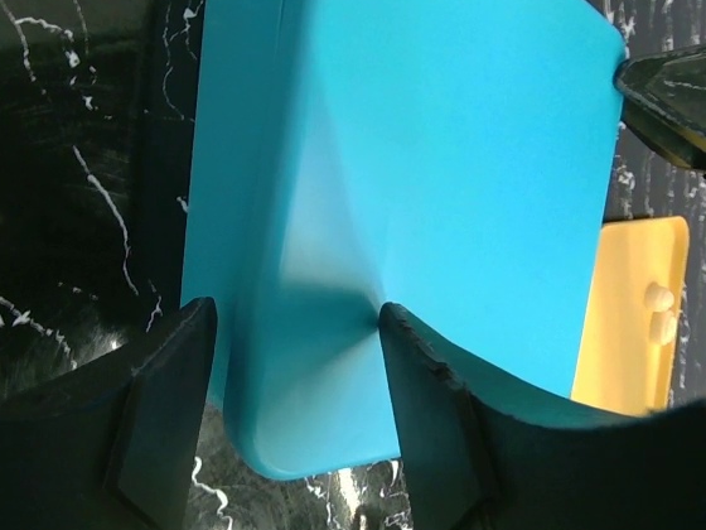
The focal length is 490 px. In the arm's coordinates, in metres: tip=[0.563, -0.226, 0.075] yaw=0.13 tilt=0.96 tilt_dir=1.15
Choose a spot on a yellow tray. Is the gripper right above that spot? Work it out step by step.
Yellow tray: pixel (623, 375)
Going straight down, the gripper lands at: (298, 314)
Error right in the image ≈ 0.420 m
Error up in the image ≈ -0.120 m
Image right, in the arm's axes = (cos(yaw), sin(yaw)) = (cos(0.13), sin(0.13)) = (0.992, 0.130)
Image up, in the arm's axes = (-sin(yaw), cos(yaw)) = (-0.130, 0.992)
Move = error right × image right + error up × image up = 0.420 × (0.992, 0.130) + (-0.120) × (-0.130, 0.992) = (0.432, -0.064) m
Target = tip + move = (0.563, -0.226) + (0.432, -0.064) = (0.995, -0.290) m
Distance to move = √(0.432² + (-0.064)²) = 0.437 m
Lined up (within 0.02 m)? 0.437 ≥ 0.02, so no
